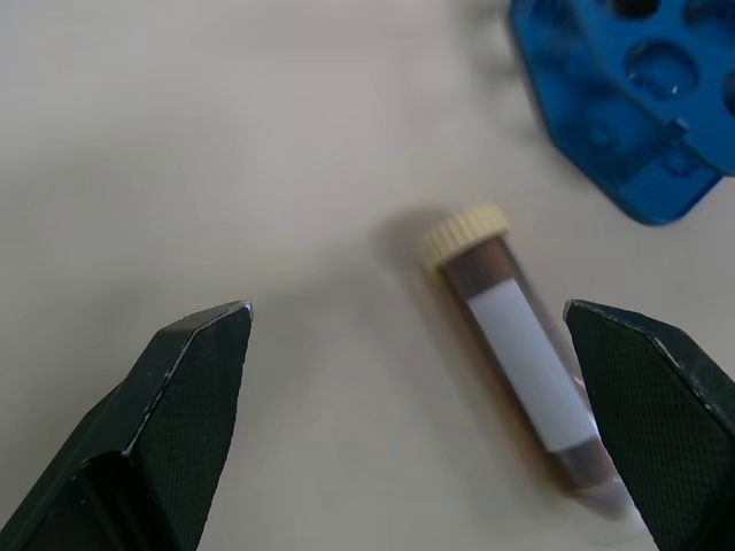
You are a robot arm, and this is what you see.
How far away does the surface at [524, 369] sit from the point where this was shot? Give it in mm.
149mm
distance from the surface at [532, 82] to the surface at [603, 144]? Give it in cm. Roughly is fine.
5cm
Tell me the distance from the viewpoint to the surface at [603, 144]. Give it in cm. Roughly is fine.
20cm
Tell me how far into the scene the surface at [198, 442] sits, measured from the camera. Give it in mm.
71mm
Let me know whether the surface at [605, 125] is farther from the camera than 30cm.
no
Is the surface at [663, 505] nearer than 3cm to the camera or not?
no
